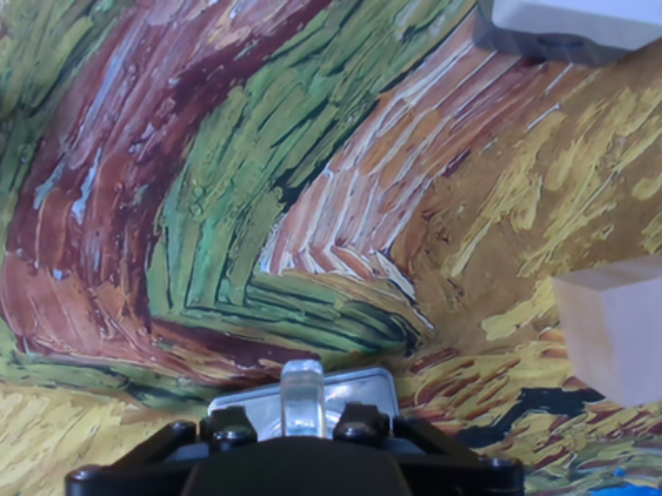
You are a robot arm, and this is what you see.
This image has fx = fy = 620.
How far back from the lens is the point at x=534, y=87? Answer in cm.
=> 35.2 cm.
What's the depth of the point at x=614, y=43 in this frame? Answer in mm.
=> 310 mm.
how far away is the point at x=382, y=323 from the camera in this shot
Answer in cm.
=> 35.7 cm.
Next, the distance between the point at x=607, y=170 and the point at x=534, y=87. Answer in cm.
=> 6.2 cm.
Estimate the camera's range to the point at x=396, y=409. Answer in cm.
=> 35.3 cm.
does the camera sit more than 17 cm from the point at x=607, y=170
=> Yep.
